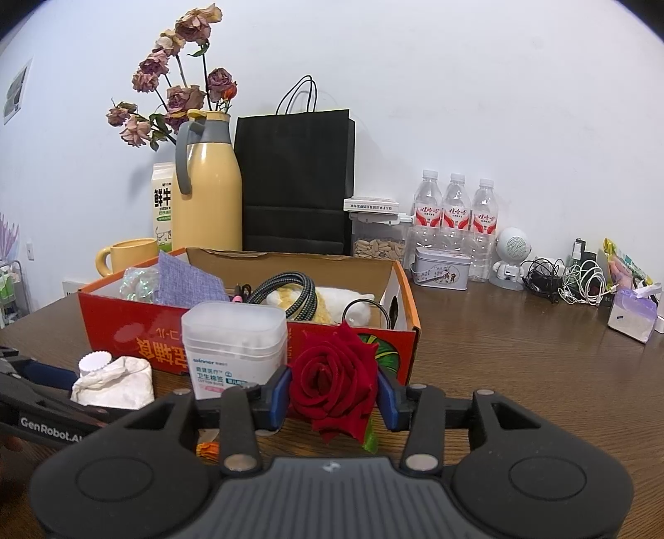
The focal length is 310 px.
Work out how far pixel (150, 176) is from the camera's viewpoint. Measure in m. 0.739 m.
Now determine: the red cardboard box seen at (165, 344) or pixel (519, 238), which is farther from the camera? Pixel (519, 238).
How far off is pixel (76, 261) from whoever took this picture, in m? 0.908 m.
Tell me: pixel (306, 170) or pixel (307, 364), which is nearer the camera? Pixel (307, 364).
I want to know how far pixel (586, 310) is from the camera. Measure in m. 0.474 m.
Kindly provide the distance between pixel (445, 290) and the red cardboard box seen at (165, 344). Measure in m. 0.467 m.
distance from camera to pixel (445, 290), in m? 0.539 m.
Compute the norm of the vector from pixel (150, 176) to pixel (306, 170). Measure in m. 0.526 m.
